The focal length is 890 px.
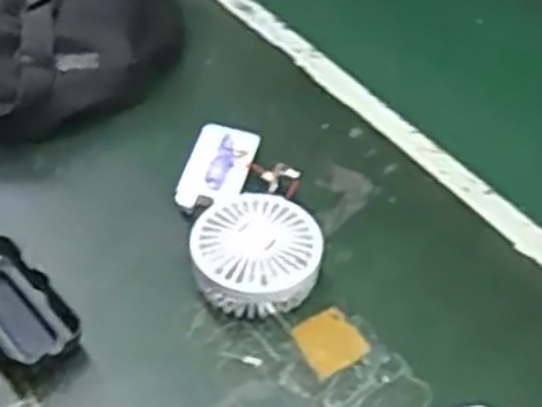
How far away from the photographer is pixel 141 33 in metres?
0.75

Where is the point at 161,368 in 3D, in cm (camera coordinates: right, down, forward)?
(-7.2, 10.9, 57.6)

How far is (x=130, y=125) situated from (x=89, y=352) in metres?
0.24

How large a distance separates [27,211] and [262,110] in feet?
0.70

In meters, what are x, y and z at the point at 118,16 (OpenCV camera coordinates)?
(-0.129, -0.157, 0.753)

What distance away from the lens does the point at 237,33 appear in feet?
2.79

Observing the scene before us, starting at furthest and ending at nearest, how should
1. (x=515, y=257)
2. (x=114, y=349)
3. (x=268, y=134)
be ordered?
(x=268, y=134), (x=515, y=257), (x=114, y=349)

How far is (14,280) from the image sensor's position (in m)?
0.62

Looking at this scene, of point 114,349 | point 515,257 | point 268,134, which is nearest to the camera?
point 114,349

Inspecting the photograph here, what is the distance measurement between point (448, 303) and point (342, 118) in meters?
0.21

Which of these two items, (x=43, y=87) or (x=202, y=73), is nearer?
(x=43, y=87)

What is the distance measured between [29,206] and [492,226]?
360mm

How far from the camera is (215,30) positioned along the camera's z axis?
0.85 m

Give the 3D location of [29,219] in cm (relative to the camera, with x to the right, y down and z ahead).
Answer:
(-18.7, 1.3, 68.0)

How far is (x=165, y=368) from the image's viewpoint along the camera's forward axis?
1.892ft

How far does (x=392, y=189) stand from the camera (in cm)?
70.4

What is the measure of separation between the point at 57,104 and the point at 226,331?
250 millimetres

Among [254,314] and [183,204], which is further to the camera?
[183,204]

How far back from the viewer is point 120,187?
2.310 ft

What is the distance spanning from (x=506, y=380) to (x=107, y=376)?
0.862 feet

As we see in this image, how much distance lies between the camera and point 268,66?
81.2 cm

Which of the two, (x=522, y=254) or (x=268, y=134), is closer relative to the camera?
(x=522, y=254)

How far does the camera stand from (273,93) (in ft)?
2.56
